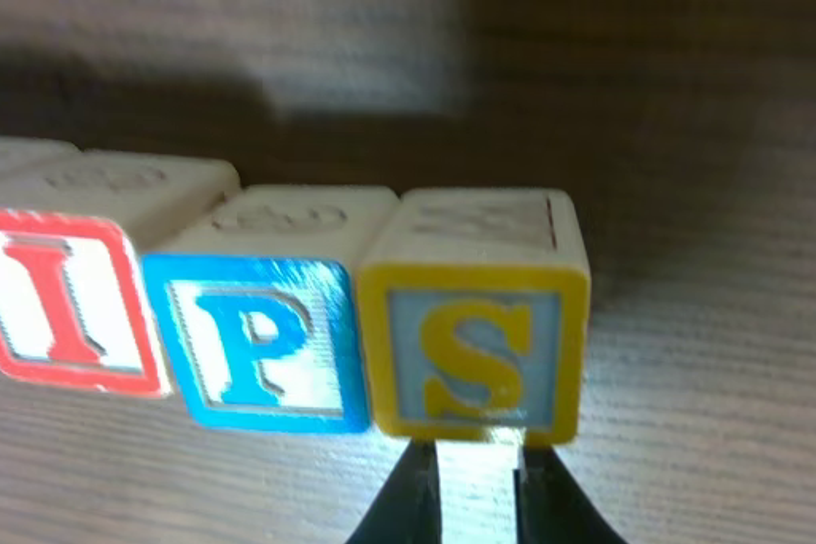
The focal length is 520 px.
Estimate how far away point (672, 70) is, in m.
0.078
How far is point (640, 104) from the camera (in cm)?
8.1
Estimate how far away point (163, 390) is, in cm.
7.9
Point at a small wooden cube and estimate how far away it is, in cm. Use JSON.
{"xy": [474, 269], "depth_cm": 6.2}
